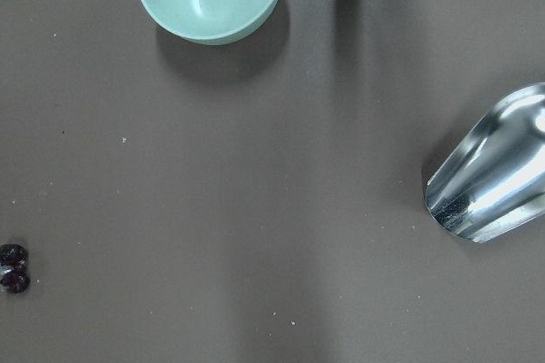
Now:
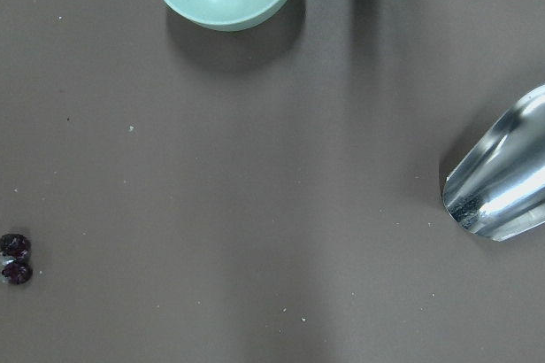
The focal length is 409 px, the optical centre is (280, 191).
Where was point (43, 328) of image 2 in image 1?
[41, 335]
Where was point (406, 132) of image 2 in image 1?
[389, 138]
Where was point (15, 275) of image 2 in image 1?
[13, 284]
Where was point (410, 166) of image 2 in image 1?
[394, 170]
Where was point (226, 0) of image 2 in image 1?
[214, 15]
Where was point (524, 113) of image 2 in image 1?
[502, 117]
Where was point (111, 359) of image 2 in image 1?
out of view
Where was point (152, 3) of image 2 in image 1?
[143, 19]
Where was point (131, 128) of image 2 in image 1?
[124, 140]
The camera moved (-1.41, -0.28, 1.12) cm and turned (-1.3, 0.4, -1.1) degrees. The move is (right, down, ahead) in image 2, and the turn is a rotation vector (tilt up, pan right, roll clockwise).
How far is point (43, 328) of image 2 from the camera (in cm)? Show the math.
Match in image 1: (41, 335)
Lens distortion: small
With the camera's turn undone = (41, 335) rotated by (1.3, -0.4, 1.1) degrees = (36, 321)
Shift in x = 36 - 43 = -7 px, too small to triangulate
Depth ≈ 40.9 cm
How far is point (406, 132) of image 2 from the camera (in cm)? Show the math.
Match in image 1: (389, 138)
Lens distortion: small
With the camera's turn undone = (389, 138) rotated by (1.3, -0.4, 1.1) degrees = (387, 131)
Shift in x = 387 - 406 = -19 px
Pixels from centre = 387 - 280 = 107 px
Depth = (focal length · move right - pixels from centre · move ahead) / shift = (409 · (-1.41) - 107 · 1.12) / (-19) = (-576.69 - 119.84) / (-19) = -696.53 / (-19) = 36.7 cm
